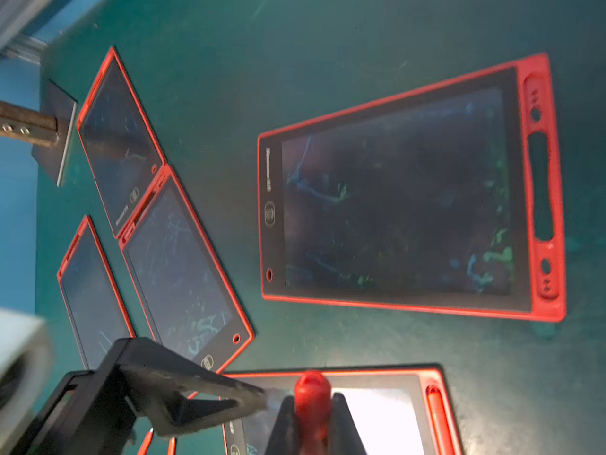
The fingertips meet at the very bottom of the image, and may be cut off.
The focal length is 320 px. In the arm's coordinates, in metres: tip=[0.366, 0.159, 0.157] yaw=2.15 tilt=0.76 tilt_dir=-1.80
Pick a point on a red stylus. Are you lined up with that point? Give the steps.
Red stylus: pixel (312, 443)
Going straight down, the gripper lands at: (322, 424)
Gap right in the picture ≈ 0.000 m
Gap up in the picture ≈ -0.002 m
Picture right, in the arm's axes = (cos(yaw), sin(yaw)) = (cos(2.15), sin(2.15)) = (-0.547, 0.837)
Picture up, in the arm's axes = (-sin(yaw), cos(yaw)) = (-0.837, -0.547)
Move = gap right × picture right + gap up × picture up = 0.000 × (-0.547, 0.837) + (-0.002) × (-0.837, -0.547) = (0.002, 0.001) m
Goal = tip + move = (0.366, 0.159) + (0.002, 0.001) = (0.368, 0.160) m
Distance to move = √(0.002² + 0.001²) = 0.002 m
Lined up (within 0.02 m)? 0.002 < 0.02, so yes
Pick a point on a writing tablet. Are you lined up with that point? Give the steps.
Writing tablet: pixel (407, 202)
Going straight down, the gripper lands at: (322, 424)
Gap right in the picture ≈ -0.014 m (measured in the arm's xy plane; from this camera angle, the point appears right of the landing spot)
Gap up in the picture ≈ 0.084 m
Picture right, in the arm's axes = (cos(yaw), sin(yaw)) = (cos(2.15), sin(2.15)) = (-0.547, 0.837)
Picture up, in the arm's axes = (-sin(yaw), cos(yaw)) = (-0.837, -0.547)
Move = gap right × picture right + gap up × picture up = -0.014 × (-0.547, 0.837) + 0.084 × (-0.837, -0.547) = (-0.063, -0.058) m
Goal = tip + move = (0.366, 0.159) + (-0.063, -0.058) = (0.303, 0.101) m
Distance to move = √((-0.063)² + (-0.058)²) = 0.086 m
Lined up (within 0.02 m)? 0.086 ≥ 0.02, so no
